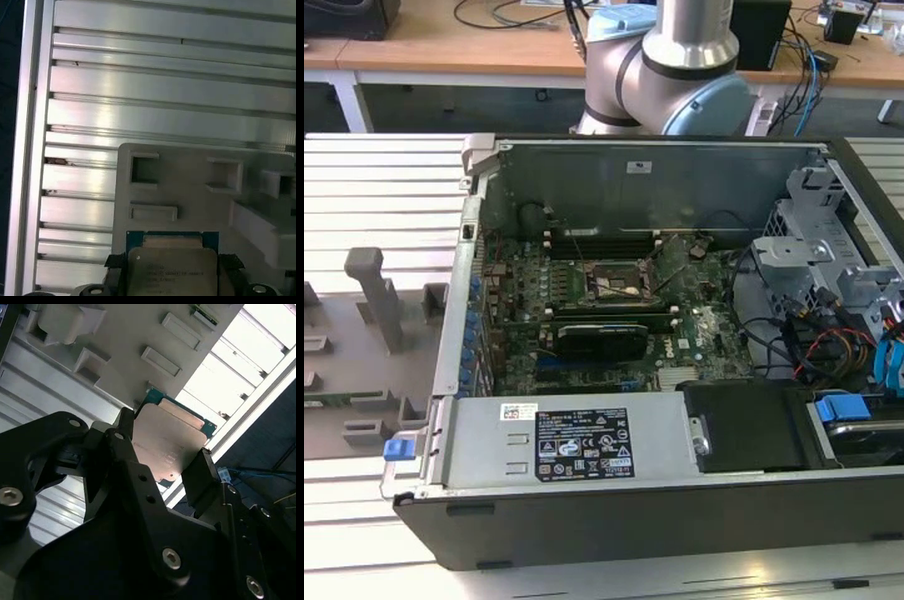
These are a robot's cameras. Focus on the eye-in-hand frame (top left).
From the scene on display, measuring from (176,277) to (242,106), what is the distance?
282 mm

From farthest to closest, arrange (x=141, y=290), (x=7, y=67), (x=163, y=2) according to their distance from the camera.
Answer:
(x=7, y=67) > (x=163, y=2) > (x=141, y=290)

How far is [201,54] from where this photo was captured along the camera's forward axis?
1.232 feet

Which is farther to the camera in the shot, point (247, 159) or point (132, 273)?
point (247, 159)

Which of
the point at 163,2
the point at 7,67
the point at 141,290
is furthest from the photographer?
the point at 7,67

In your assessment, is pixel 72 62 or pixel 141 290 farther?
pixel 72 62

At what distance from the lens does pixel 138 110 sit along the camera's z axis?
1.234 ft

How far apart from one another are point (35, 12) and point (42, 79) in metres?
0.08

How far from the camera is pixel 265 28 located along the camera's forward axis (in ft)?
1.23

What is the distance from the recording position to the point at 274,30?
0.38 m

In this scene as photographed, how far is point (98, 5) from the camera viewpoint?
37.1 centimetres

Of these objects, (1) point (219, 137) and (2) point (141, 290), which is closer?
(2) point (141, 290)

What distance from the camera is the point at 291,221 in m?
0.38

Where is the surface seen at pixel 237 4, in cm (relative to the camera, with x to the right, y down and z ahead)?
(11.0, -17.6, 37.4)

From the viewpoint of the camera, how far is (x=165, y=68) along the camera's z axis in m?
0.38

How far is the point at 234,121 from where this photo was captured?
1.241ft

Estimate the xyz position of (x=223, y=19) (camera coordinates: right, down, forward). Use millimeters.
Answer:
(93, -157, 374)

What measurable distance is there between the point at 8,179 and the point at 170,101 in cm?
100.4

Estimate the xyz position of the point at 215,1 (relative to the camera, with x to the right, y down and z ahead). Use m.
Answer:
(0.083, -0.180, 0.373)

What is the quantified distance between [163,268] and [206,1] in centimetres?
33.6

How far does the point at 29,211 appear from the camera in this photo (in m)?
0.38

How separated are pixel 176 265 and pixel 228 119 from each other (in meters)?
0.27

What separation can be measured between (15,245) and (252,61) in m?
0.37
